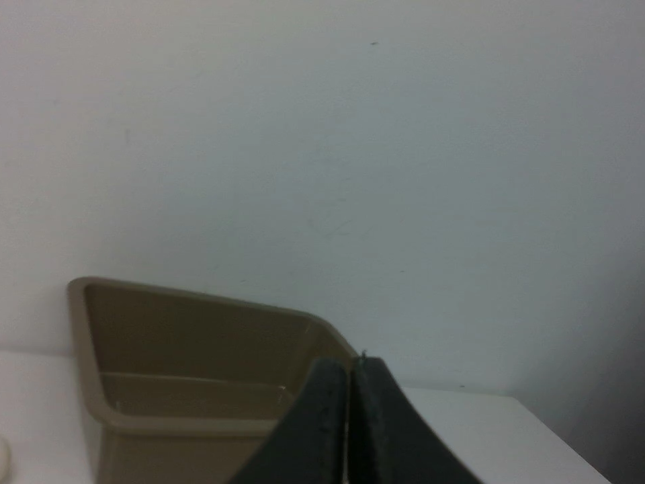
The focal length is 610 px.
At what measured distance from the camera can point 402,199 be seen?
2.367ft

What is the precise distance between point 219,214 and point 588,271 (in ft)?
1.990

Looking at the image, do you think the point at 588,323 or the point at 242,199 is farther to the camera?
the point at 588,323

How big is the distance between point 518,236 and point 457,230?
0.109m

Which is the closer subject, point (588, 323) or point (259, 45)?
point (259, 45)

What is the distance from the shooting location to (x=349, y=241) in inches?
28.28

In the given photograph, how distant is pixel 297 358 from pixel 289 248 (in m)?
0.138

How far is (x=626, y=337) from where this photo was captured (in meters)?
1.073

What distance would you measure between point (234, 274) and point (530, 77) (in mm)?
414

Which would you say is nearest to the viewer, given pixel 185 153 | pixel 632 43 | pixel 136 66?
pixel 136 66

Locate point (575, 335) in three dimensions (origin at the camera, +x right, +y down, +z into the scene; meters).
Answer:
(0.422, 0.156, 1.003)

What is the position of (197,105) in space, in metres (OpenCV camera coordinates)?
(-0.117, -0.128, 0.573)

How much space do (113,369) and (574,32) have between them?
637 millimetres

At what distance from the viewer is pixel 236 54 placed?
1.856ft

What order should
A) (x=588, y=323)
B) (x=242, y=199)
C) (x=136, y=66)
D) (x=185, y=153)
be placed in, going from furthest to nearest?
(x=588, y=323) > (x=242, y=199) > (x=185, y=153) > (x=136, y=66)

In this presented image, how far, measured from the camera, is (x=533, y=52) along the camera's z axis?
0.700 meters

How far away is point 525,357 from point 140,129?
0.705 m

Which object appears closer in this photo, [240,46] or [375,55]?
[240,46]

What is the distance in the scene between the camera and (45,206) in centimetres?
55.9

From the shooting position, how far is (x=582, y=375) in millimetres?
1067

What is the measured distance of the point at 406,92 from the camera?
657mm

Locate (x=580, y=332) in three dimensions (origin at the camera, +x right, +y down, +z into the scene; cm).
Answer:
(43.0, 15.1, 100.4)

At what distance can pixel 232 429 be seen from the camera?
46.6 cm
